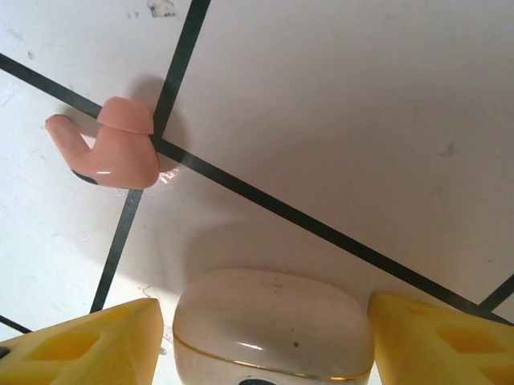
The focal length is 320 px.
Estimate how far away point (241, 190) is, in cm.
8.4
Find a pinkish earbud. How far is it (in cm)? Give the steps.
Position in the image: (113, 151)
Opposite edges: (60, 153), (150, 139)
Size in the image = sqrt((150 - 60)^2 + (153 - 139)^2) = 91 px
Actual size ≈ 2.2 cm
Distance from the camera = focal length * actual size / size in the image = 320 * 2.2 / 91 = 7.7 cm
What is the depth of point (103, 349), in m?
0.063
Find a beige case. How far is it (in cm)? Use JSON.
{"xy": [273, 325], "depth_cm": 7.4}
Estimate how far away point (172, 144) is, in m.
0.082
